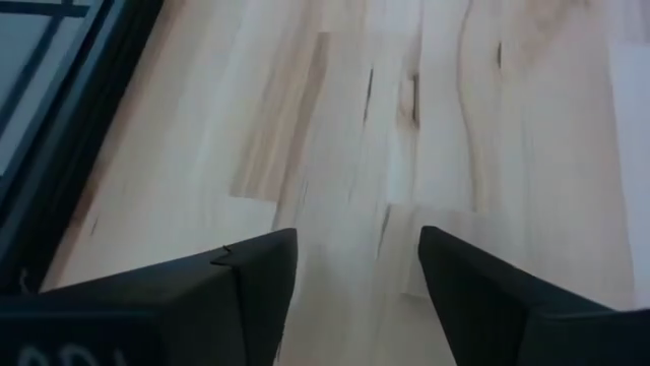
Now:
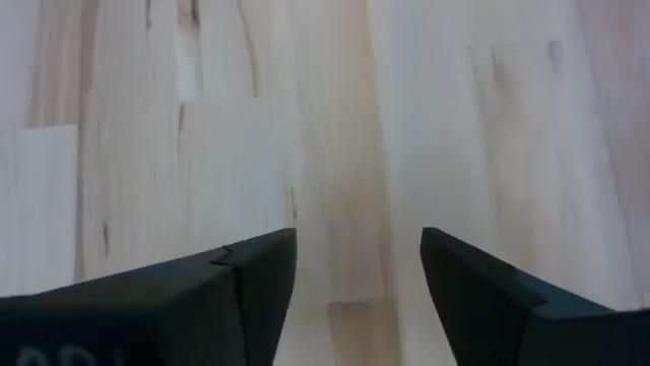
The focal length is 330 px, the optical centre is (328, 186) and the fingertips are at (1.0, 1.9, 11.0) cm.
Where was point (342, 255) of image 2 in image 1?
out of view
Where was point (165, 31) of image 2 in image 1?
[380, 124]
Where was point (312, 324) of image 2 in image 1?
out of view
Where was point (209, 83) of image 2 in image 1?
[422, 188]
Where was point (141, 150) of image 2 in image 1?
[337, 248]
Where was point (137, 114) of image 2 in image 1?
[339, 206]
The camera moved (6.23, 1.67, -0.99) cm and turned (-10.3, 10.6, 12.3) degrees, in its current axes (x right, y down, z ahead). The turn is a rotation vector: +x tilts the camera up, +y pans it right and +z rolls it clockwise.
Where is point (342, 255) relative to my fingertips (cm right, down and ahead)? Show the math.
In image 1: out of view, so can't triangulate
Depth ≈ 13.3 cm
Right of the camera = (x - centre x) · depth / focal length = (342 - 328) · 13.3 / 330 = 0.6 cm
Down from the camera = (y - centre y) · depth / focal length = (255 - 186) · 13.3 / 330 = 2.8 cm
Offset = (right, down, depth) - fingertips = (0.6, 2.8, 13.3) - (1.0, 1.9, 11.0) = (-0.4, 0.9, 2.3) cm
Would closing now pinch that exact spot? no
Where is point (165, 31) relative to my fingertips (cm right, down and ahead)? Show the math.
In image 1: (380, 124)
Lens distortion: small
Without the rotation = (380, 124) rotated by (10.3, -10.6, -12.3) degrees = (298, 57)
Parallax in x = 298 - 165 = 133 px
Pixels from centre = 298 - 328 = -30 px
Depth = (focal length · move right - pixels from centre · move ahead) / parallax = (330 · 6.23 - (-30) · (-0.99)) / 133 = (2055.9 - 29.7) / 133 = 2026.2 / 133 = 15.2 cm
Right of the camera ≈ -7.6 cm
Down from the camera ≈ -7.3 cm
Offset = (right, down, depth) - fingertips = (-7.6, -7.3, 15.2) - (1.0, 1.9, 11.0) = (-8.6, -9.2, 4.2) cm
Would closing now pinch that exact spot? no
